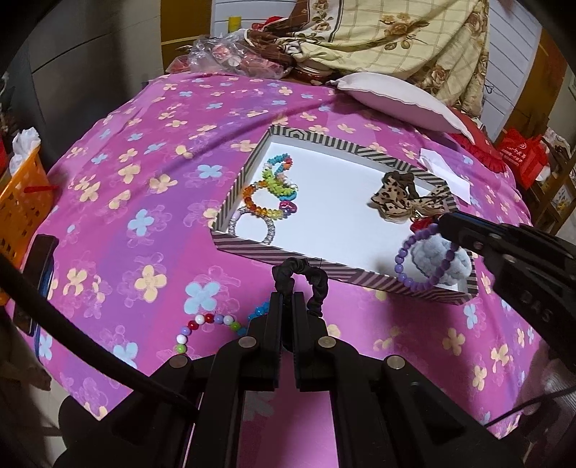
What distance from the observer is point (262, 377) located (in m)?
0.065

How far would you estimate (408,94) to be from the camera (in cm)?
41.1

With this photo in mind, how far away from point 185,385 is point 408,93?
0.653 metres

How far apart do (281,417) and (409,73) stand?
108.4cm

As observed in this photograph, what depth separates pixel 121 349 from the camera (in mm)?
158

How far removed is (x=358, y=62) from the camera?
63.3 centimetres

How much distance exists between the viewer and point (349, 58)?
0.635 m

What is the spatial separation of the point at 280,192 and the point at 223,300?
0.149 meters

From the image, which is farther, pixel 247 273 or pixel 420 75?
pixel 420 75

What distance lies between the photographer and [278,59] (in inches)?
25.06

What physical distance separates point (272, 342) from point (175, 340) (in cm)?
15.4

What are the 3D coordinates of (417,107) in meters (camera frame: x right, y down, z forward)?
(0.323, -0.335, 0.408)

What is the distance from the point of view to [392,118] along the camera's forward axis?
52.6 cm

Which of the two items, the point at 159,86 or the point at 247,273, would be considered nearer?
the point at 247,273

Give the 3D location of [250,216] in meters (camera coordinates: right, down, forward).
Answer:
(-0.046, -0.030, 0.263)

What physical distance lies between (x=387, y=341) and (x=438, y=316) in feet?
0.286

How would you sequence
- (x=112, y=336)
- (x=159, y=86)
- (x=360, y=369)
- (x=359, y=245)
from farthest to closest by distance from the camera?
(x=159, y=86), (x=359, y=245), (x=112, y=336), (x=360, y=369)

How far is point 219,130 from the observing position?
33.8 centimetres

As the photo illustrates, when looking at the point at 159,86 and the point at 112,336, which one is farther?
the point at 159,86

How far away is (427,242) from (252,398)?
0.839ft

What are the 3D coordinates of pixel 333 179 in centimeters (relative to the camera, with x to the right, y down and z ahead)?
(6.8, -9.5, 32.3)

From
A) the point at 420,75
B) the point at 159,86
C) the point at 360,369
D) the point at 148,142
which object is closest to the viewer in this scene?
the point at 360,369

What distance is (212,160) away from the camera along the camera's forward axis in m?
0.319
